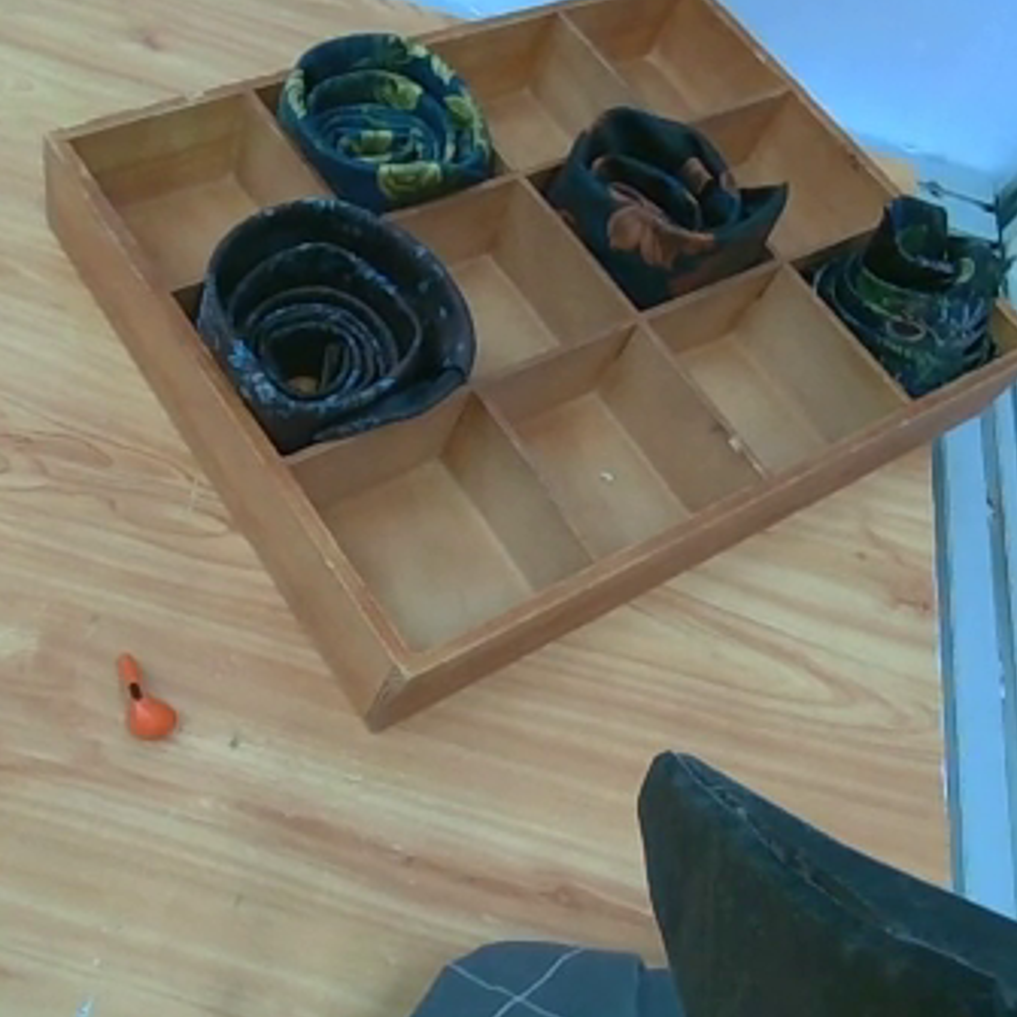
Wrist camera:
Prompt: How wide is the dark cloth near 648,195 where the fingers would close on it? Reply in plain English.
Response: The dark cloth near 648,195: about 8.5 cm.

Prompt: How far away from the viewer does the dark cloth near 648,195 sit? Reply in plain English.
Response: I'd say 50.3 cm.

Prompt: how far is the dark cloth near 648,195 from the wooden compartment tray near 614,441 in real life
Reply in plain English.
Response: roughly 10.9 cm

